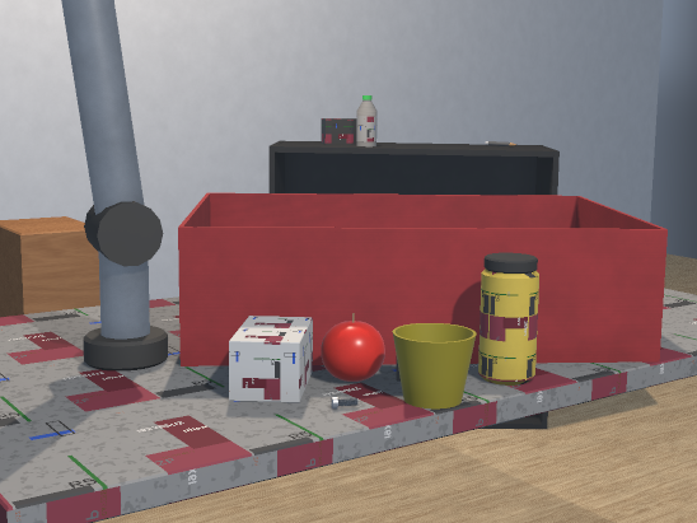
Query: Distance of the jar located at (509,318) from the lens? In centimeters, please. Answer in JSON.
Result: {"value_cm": 115}
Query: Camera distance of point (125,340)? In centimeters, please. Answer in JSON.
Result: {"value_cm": 122}
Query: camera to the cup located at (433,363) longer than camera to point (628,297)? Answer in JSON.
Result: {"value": false}
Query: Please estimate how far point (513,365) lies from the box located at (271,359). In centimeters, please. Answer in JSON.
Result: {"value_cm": 28}
